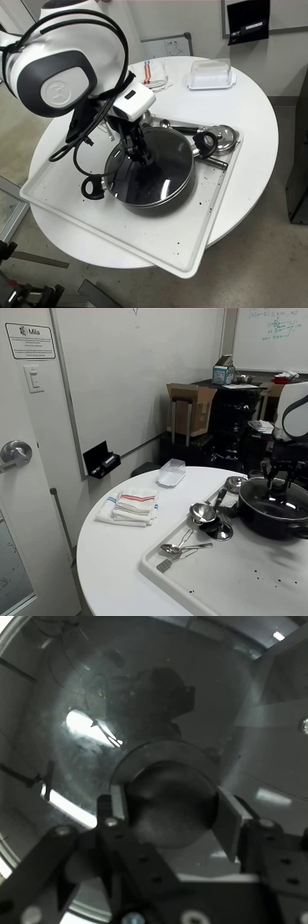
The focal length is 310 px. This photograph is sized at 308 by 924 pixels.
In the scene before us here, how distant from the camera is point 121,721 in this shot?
0.700 ft

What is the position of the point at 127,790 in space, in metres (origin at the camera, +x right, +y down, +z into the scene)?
(-0.014, 0.011, 0.163)

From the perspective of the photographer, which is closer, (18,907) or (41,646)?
(18,907)

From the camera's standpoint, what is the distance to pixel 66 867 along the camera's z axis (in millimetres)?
103

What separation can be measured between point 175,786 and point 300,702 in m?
0.119

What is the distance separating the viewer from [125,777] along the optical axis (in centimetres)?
17.0

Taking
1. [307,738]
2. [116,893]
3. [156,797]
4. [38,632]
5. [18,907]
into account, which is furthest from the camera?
[307,738]

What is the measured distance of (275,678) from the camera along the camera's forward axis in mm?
219

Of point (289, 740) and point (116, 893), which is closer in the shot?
point (116, 893)

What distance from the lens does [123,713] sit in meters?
0.213

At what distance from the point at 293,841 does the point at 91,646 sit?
0.536 feet

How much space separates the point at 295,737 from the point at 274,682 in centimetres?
3.9

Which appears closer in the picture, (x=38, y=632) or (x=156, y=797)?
(x=156, y=797)

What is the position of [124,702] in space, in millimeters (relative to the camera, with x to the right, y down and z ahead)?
(-20, -46, 213)

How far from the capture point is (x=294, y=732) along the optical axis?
225 mm

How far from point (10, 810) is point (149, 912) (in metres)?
0.161

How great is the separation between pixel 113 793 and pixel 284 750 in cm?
13.1

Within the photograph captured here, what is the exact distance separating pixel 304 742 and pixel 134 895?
0.178m

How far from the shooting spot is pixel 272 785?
22.8cm

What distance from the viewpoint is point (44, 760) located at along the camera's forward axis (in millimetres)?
214

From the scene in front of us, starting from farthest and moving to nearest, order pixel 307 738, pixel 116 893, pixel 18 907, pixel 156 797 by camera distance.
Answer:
pixel 307 738 → pixel 156 797 → pixel 116 893 → pixel 18 907

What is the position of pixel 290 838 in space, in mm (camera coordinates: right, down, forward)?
(54, 27, 134)

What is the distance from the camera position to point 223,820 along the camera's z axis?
15.6 cm
